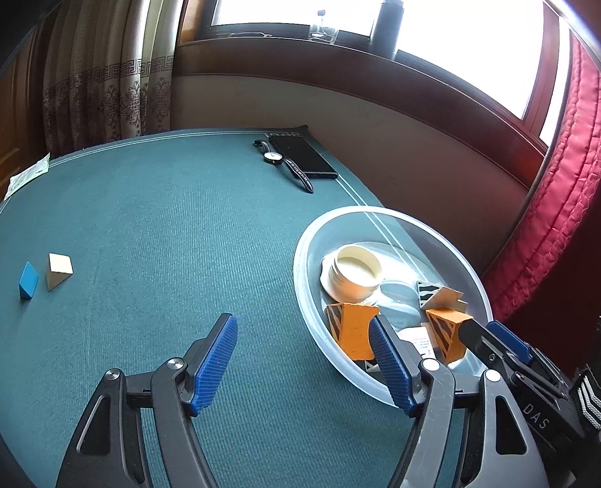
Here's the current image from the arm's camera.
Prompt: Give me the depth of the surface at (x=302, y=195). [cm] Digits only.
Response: 31.2

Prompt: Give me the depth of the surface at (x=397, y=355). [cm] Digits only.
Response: 7.8

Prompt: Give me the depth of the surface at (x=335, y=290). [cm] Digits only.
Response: 20.0

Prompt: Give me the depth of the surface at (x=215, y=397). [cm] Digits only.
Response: 12.3

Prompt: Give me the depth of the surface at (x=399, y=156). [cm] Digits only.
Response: 48.5

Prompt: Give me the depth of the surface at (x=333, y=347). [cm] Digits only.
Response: 13.4

